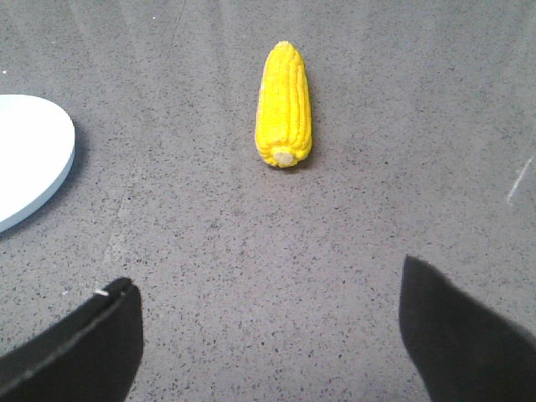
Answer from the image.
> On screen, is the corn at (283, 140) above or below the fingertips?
The corn at (283, 140) appears above the fingertips in the picture.
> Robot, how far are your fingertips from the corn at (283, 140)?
It's 9.6 in.
